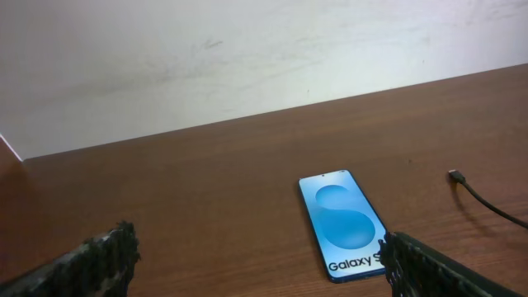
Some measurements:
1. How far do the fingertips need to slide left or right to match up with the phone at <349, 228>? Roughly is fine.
right: 9 centimeters
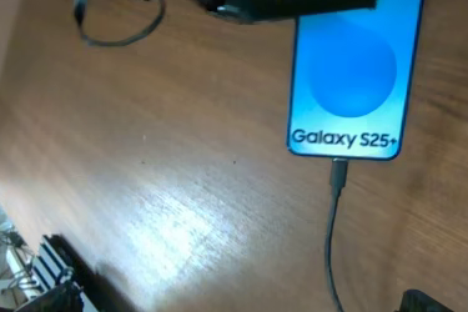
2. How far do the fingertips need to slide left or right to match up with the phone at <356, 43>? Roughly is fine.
right: 7 centimeters
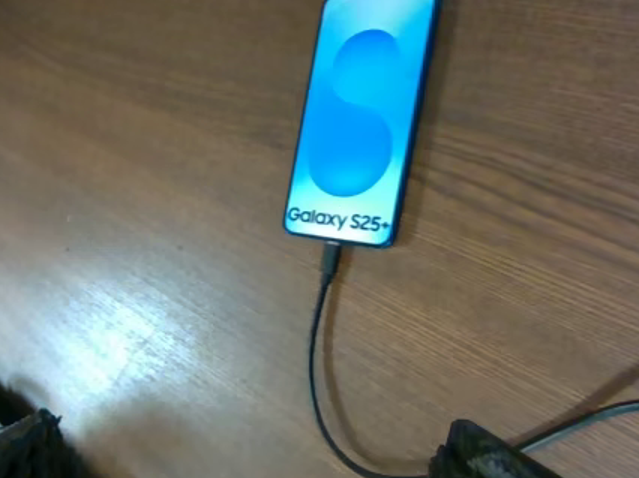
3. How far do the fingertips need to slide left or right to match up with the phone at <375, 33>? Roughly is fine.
right: 7 centimeters
